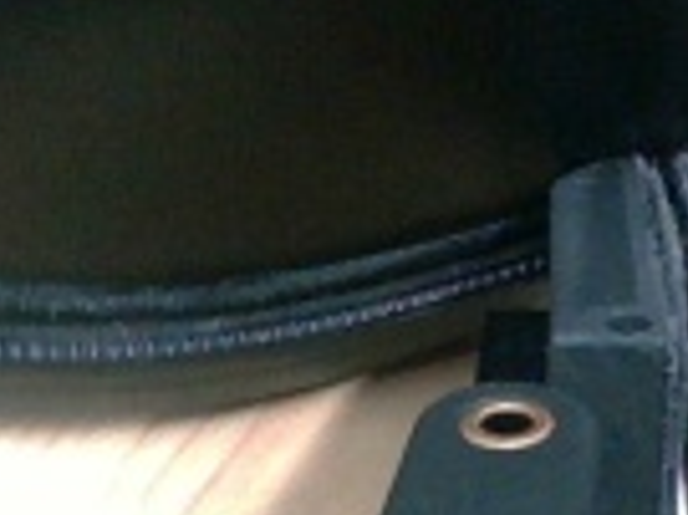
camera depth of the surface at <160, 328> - 11.8 centimeters
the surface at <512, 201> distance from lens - 11.4 centimeters
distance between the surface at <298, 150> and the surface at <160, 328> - 2.3 centimeters
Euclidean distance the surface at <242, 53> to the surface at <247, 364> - 3.3 centimeters
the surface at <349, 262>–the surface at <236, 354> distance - 1.5 centimeters
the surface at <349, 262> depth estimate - 11.9 centimeters
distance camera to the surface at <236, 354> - 11.9 centimeters
